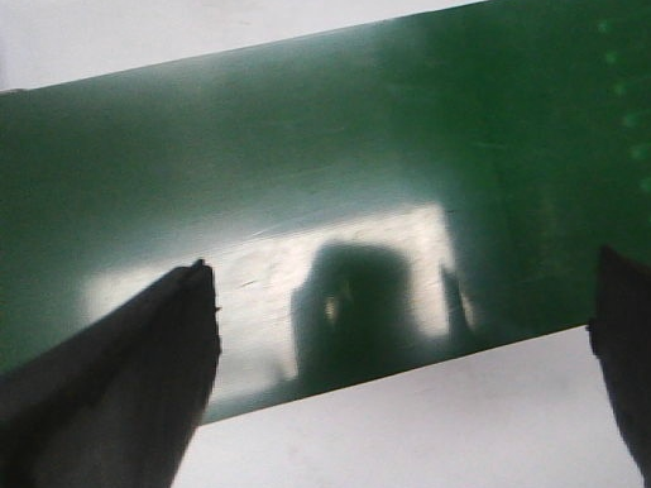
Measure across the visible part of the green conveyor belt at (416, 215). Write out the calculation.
True span ~ 14.7 cm
Edges: (379, 23), (444, 359)
Apparent span = sqrt((444 - 379)**2 + (359 - 23)**2) = 342 px
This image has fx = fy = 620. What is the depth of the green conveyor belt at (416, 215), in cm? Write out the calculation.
Distance = focal length * true span / apparent span = 620 * 14.7 / 342 = 26.6 cm
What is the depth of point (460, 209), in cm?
26.4
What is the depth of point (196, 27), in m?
0.325
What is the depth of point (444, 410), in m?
0.287
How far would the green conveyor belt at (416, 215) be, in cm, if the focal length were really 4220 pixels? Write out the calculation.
Distance = focal length * true span / apparent span = 4220 * 14.7 / 342 = 181.4 cm
